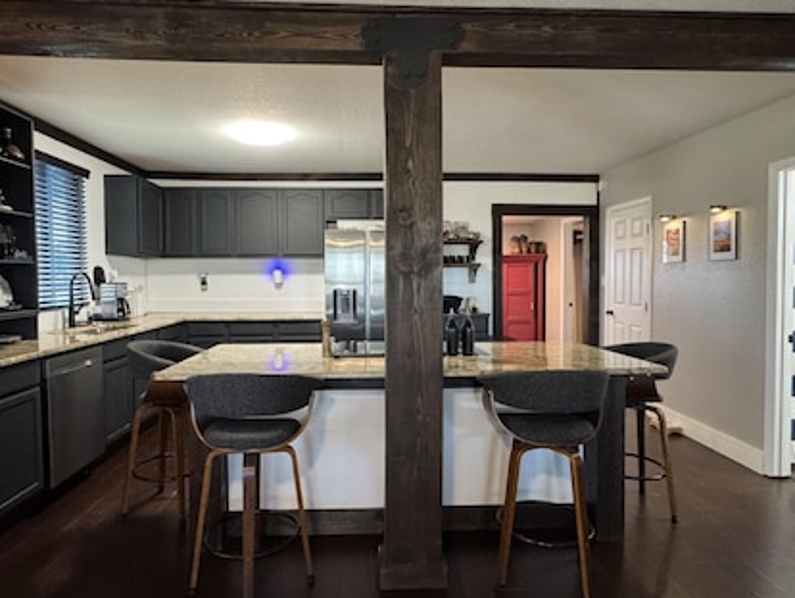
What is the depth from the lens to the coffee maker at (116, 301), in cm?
477.0
